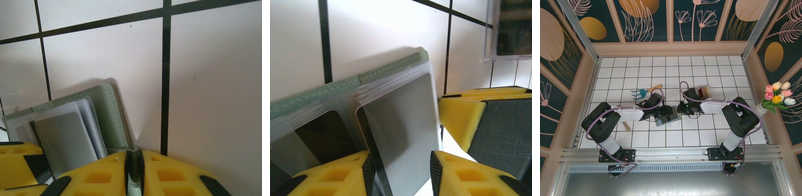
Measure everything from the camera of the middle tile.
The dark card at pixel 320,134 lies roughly 4.6 centimetres from the fingertips.
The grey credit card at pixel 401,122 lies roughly 2.0 centimetres from the fingertips.
